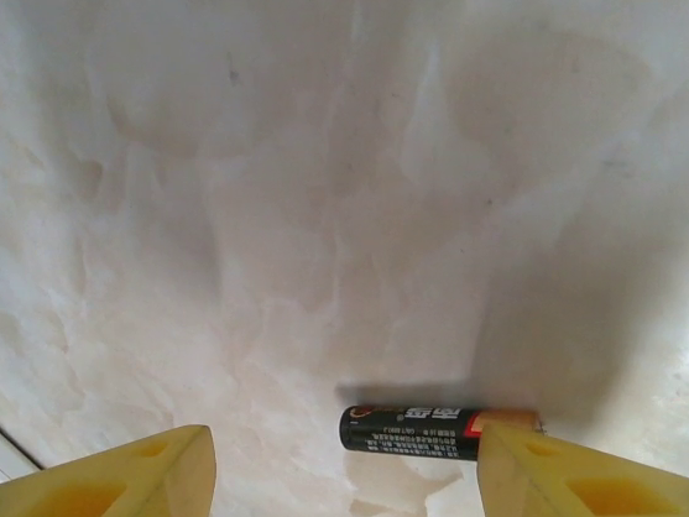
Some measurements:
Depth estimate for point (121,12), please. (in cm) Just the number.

8.8

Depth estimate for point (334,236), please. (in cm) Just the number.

9.4

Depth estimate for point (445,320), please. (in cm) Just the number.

9.4

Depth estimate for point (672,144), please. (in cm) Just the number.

6.4

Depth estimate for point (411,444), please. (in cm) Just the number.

10.5

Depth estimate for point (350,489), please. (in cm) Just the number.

13.8

